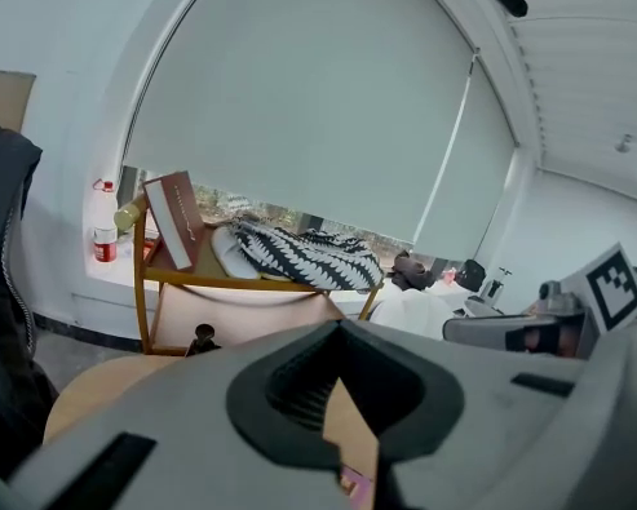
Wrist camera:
(1) i need the depth for the spot at (492, 324)
A: 18cm
B: 12cm
Solution: B
(2) Depth of the spot at (492, 100) from the viewer?
A: 112cm
B: 56cm
Solution: A
(3) How far does the spot at (492, 100) sit from the spot at (237, 191)?
A: 244cm
B: 174cm
Solution: A
